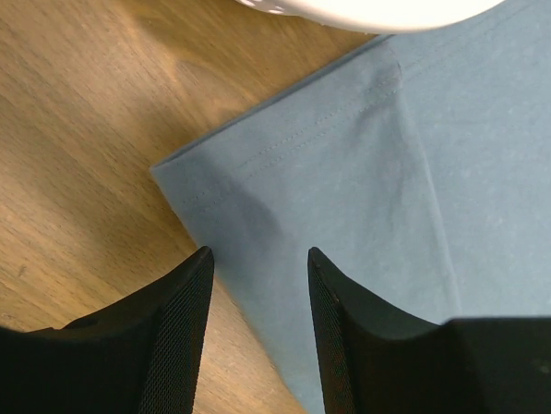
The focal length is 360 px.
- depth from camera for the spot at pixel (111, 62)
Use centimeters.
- 14.2 cm
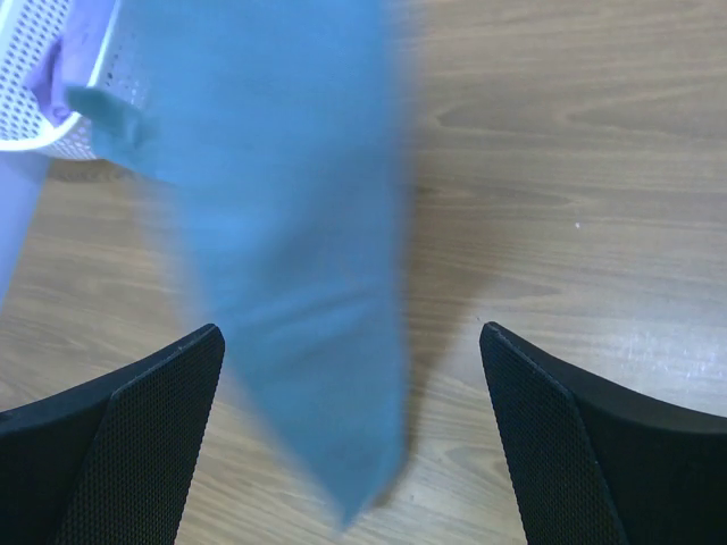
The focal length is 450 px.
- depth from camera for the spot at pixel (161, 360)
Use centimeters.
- 11.2 cm
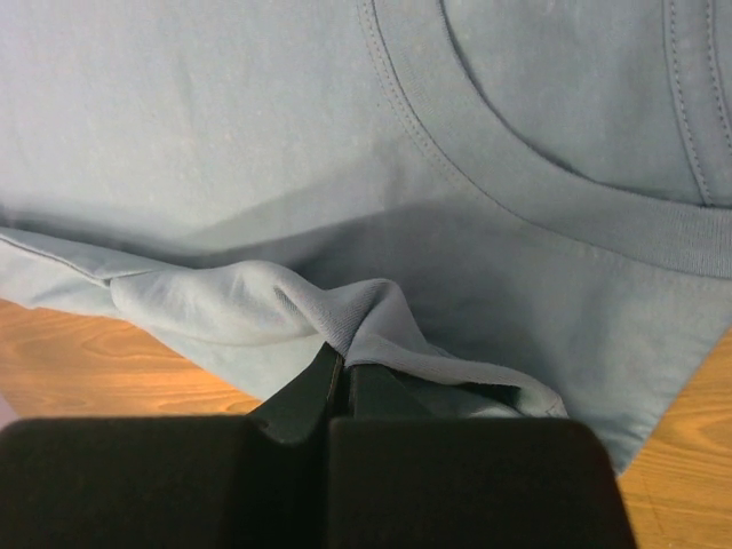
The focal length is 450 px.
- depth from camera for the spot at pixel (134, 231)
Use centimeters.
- 28.1 cm
